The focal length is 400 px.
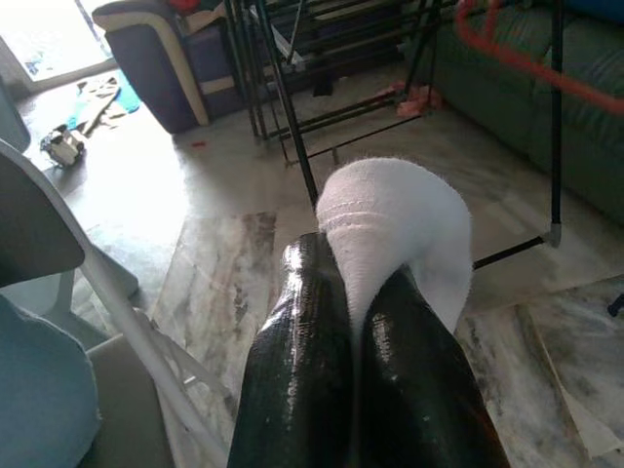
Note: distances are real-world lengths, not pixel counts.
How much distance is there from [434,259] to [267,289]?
95.0cm

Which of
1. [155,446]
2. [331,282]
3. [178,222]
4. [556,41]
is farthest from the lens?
[178,222]

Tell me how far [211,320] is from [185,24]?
3.440 feet

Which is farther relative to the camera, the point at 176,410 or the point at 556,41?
the point at 556,41

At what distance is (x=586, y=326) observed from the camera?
83.6 centimetres

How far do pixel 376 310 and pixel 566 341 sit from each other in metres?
0.940

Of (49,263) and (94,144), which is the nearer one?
(49,263)

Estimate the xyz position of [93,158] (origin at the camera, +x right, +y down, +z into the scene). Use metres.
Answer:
(-0.885, -0.299, 1.554)

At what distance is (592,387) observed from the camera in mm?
754

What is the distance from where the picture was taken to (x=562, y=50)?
0.790 metres

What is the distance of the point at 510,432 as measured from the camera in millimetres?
720

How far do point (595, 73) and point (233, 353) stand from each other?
97.7 centimetres

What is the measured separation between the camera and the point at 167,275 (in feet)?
3.580

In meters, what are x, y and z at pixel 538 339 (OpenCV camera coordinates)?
(0.469, 0.224, 0.832)

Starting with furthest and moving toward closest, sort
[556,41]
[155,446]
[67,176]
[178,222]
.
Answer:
[67,176] → [178,222] → [556,41] → [155,446]

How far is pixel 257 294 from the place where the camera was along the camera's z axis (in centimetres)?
100.9

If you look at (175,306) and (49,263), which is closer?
(49,263)

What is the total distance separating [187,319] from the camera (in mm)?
985

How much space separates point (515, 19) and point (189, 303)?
1069mm

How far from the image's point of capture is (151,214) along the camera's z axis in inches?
50.33

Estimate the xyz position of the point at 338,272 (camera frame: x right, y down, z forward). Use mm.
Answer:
(4, 7, 67)

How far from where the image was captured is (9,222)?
0.341 metres

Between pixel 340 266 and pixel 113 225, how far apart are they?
1366mm
